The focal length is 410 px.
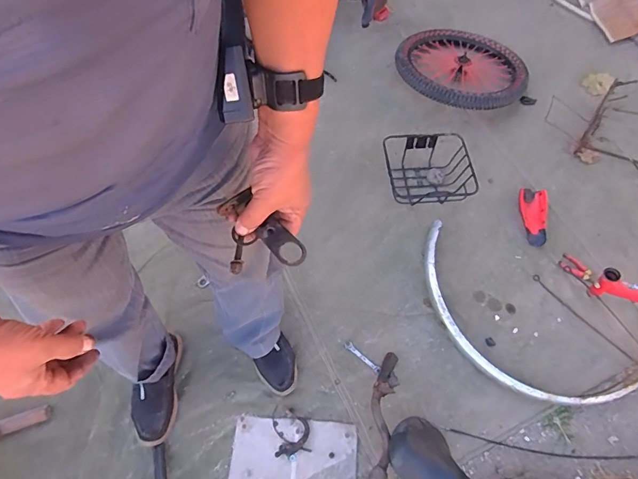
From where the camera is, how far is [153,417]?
38.35 inches

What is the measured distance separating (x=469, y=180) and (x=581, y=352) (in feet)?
1.83

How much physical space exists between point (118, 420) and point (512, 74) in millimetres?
1659

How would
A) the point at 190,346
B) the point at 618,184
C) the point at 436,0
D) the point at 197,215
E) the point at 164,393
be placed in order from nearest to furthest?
1. the point at 197,215
2. the point at 164,393
3. the point at 190,346
4. the point at 618,184
5. the point at 436,0

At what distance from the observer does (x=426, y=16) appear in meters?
1.88

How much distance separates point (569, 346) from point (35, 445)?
132.7 centimetres

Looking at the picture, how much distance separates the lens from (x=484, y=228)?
1.24 metres

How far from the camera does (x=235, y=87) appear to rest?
393mm

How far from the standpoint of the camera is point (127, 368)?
0.85 metres

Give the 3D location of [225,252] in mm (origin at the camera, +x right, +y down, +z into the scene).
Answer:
(-156, 21, 688)

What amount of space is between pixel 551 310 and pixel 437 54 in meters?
1.06

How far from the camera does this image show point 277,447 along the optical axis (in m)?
0.98

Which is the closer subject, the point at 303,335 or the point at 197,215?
the point at 197,215

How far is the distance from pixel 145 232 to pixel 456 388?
959mm

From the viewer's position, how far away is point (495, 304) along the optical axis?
44.53 inches

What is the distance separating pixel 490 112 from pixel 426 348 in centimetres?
93.1

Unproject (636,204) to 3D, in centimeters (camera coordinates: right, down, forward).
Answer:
(99.1, -11.0, 126.6)

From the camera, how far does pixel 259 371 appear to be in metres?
1.07

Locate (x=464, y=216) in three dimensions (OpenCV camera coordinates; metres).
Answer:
(0.447, -0.072, 1.260)

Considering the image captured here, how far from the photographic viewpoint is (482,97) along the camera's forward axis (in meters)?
1.37

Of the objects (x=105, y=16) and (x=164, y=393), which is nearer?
(x=105, y=16)

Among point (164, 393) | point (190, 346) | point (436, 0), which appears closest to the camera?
point (164, 393)

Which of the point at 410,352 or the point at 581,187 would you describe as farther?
the point at 581,187
